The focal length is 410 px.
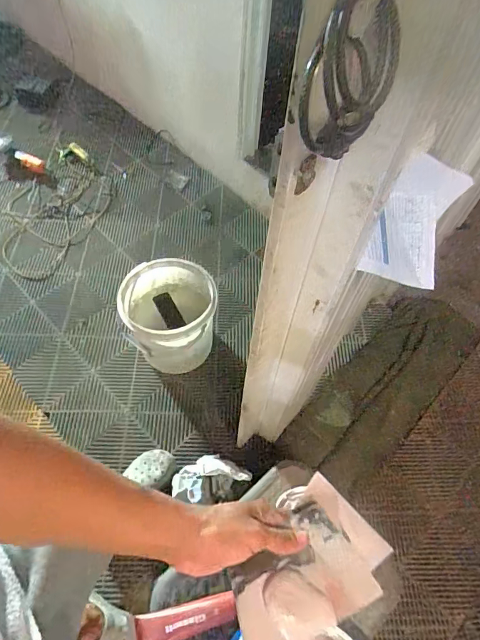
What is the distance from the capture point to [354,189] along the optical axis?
17.54 inches

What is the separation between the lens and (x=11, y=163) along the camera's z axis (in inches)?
77.01

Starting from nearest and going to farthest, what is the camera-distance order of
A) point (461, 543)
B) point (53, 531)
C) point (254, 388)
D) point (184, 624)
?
point (53, 531) < point (184, 624) < point (254, 388) < point (461, 543)

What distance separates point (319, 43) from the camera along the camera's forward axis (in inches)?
11.03

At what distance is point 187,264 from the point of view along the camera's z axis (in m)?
1.392

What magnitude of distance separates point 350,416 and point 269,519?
3.556ft

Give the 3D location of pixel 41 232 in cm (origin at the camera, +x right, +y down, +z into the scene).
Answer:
(-87.1, -38.5, 182.7)

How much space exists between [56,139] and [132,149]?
0.418m

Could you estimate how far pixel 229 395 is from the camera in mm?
1418

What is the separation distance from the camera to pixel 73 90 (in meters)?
2.124

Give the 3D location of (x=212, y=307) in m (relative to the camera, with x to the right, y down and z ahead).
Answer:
(-0.082, -0.040, 1.279)

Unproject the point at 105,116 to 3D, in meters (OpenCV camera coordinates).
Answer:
(-0.675, -1.029, 2.074)

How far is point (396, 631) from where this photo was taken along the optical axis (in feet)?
3.827

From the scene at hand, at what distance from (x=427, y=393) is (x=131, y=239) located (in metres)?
1.376

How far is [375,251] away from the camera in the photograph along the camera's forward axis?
51.7cm

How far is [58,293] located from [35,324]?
14.9 cm

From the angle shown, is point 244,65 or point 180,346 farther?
point 244,65

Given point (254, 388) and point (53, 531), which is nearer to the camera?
point (53, 531)

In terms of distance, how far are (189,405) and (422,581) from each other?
34.03 inches

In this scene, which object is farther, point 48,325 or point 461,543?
point 48,325

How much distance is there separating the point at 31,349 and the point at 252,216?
1.061 meters

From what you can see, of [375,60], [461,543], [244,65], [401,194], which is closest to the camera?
[375,60]

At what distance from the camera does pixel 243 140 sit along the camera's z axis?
1.790 meters
